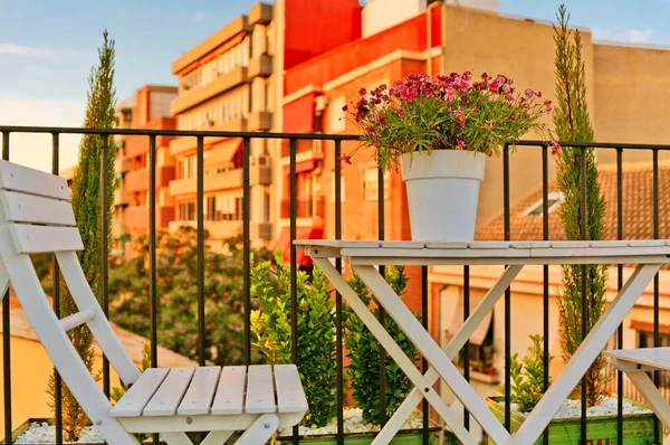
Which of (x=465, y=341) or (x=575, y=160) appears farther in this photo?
(x=575, y=160)

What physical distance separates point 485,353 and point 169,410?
11.4m

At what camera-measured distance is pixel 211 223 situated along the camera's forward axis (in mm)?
22984

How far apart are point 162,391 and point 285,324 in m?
1.00

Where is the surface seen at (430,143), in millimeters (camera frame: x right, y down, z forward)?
(229, -189, 1836)

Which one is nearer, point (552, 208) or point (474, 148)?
point (474, 148)

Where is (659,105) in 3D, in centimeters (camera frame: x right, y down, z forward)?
(682, -245, 1609)

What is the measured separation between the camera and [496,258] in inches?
69.3

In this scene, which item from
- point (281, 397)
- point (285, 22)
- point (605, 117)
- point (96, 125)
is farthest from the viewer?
point (285, 22)

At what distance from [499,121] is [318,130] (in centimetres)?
1488

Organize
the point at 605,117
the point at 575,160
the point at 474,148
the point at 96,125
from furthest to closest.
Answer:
the point at 605,117 → the point at 575,160 → the point at 96,125 → the point at 474,148

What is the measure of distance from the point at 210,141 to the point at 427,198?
73.3 feet

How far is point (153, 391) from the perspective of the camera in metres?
1.69

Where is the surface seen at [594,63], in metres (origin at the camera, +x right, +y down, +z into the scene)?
(5.24, -3.21, 15.46)

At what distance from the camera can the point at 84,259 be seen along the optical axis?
3.17 metres

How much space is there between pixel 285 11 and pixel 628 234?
36.2 ft

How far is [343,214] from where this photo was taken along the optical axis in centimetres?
1541

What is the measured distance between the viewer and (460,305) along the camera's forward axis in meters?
12.6

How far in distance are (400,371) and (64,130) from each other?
1.34 m

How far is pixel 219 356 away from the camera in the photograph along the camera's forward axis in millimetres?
13078

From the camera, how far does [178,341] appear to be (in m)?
13.0

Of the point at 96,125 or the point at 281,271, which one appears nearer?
the point at 281,271

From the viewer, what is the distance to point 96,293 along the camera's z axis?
124 inches
